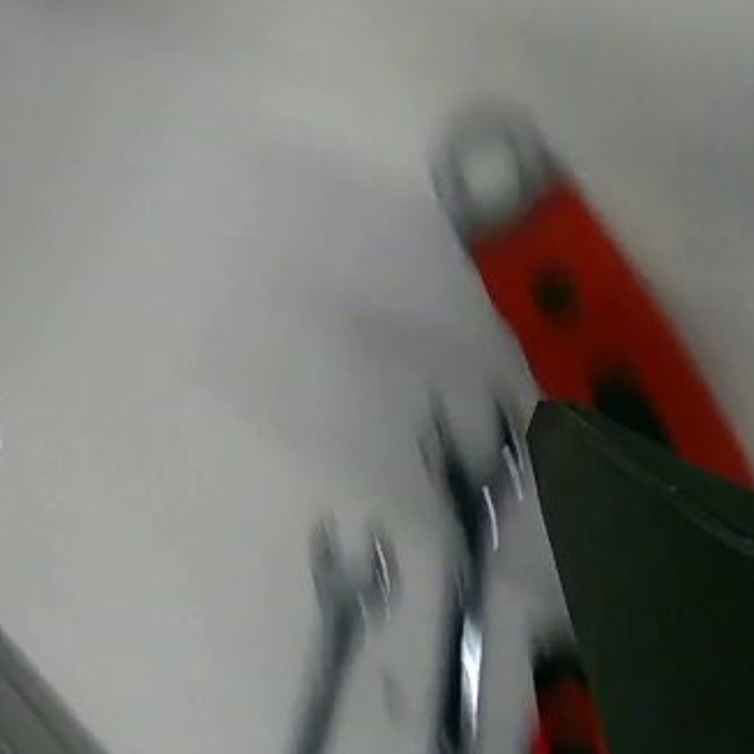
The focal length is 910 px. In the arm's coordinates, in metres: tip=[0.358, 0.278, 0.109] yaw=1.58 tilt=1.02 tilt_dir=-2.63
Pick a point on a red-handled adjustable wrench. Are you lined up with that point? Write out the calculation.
Red-handled adjustable wrench: pixel (596, 321)
Spot straight below the gripper: (519, 370)
Error right in the image ≈ 0.021 m
Error up in the image ≈ 0.013 m
Image right, in the arm's axes = (cos(yaw), sin(yaw)) = (cos(1.58), sin(1.58)) = (-0.009, 1.000)
Image up, in the arm's axes = (-sin(yaw), cos(yaw)) = (-1.000, -0.009)
Move = error right * image right + error up * image up = 0.021 * (-0.009, 1.000) + 0.013 * (-1.000, -0.009) = (-0.013, 0.021) m
New position = tip + move = (0.358, 0.278) + (-0.013, 0.021) = (0.345, 0.299) m
Distance to move = sqrt((-0.013)^2 + 0.021^2) = 0.025 m
Lined up (within 0.02 m)? 0.025 >= 0.02, so no
